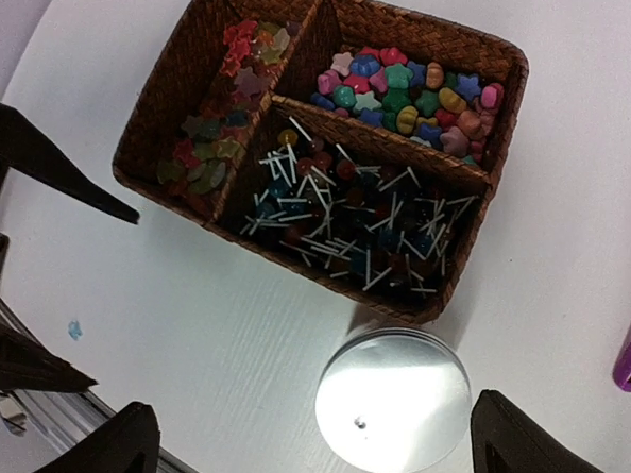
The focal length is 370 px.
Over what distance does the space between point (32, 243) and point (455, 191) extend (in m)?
0.488

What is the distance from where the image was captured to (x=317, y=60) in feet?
0.866

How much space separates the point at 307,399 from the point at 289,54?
265 mm

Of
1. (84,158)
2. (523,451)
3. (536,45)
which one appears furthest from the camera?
(84,158)

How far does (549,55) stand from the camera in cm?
25.6

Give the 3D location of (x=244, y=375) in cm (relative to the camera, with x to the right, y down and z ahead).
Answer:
(-6.1, 12.2, 29.9)

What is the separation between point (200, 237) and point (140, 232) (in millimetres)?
71

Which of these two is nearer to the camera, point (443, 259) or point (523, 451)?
point (523, 451)

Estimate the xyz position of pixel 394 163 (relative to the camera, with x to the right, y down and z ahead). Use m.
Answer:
(0.059, -0.055, 0.266)

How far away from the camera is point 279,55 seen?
0.295 meters

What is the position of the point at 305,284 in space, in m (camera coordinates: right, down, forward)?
(-0.008, 0.039, 0.293)

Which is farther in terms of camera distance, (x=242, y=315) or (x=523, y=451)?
(x=242, y=315)

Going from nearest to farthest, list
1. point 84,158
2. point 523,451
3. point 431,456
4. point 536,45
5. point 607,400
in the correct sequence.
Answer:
point 523,451, point 431,456, point 607,400, point 536,45, point 84,158

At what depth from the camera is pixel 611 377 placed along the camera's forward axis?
0.744ft

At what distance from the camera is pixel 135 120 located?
0.255 meters

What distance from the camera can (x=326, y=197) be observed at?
27.2cm

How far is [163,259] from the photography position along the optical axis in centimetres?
32.5

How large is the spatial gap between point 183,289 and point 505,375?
28.8 centimetres

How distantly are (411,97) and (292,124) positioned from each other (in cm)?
9.8

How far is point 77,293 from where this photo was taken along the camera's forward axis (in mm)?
351

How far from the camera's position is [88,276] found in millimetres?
348

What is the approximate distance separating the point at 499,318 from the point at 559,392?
0.296ft
